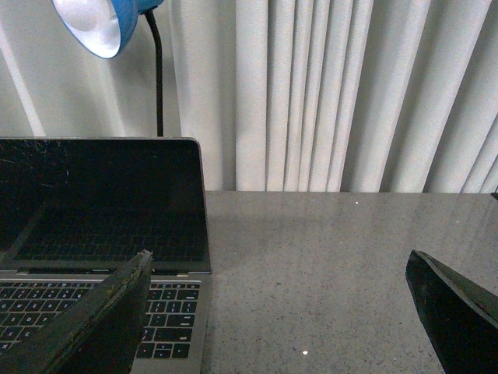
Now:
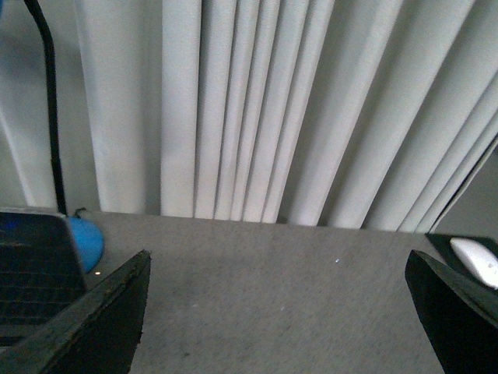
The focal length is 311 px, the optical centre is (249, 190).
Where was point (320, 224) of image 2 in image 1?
[381, 193]
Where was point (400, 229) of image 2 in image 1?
[464, 189]
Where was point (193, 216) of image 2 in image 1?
[265, 188]
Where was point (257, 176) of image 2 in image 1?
[321, 146]
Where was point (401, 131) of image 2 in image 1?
[452, 88]
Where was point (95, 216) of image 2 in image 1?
hidden
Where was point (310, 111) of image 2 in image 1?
[364, 83]
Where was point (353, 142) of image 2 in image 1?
[407, 108]
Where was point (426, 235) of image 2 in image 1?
[492, 195]
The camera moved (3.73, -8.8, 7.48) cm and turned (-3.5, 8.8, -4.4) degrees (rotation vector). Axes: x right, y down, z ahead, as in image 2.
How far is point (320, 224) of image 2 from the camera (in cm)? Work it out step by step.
In image 1: (381, 193)
Lens distortion: small
Corrected for the turn = (381, 193) rotated by (3.5, -8.8, 4.4) degrees = (328, 182)
Disparity in y = 182 - 224 = -42 px
Pixels from centre = 182 - 190 = -8 px
Depth = (focal length × move down - pixels from centre × move ahead) / disparity = (311 × (-8.8) - (-8) × 7.48) / (-42) = (-2736.8 - (-59.84)) / (-42) = -2676.96 / (-42) = 63.7 cm
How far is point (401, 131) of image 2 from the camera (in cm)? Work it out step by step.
In image 1: (452, 88)
Lens distortion: small
Corrected for the turn = (452, 88) rotated by (3.5, -8.8, 4.4) degrees = (400, 89)
Disparity in y = 89 - 131 = -42 px
Pixels from centre = 89 - 190 = -101 px
Depth = (focal length × move down - pixels from centre × move ahead) / disparity = (311 × (-8.8) - (-101) × 7.48) / (-42) = (-2736.8 - (-755.48)) / (-42) = -1981.32 / (-42) = 47.2 cm
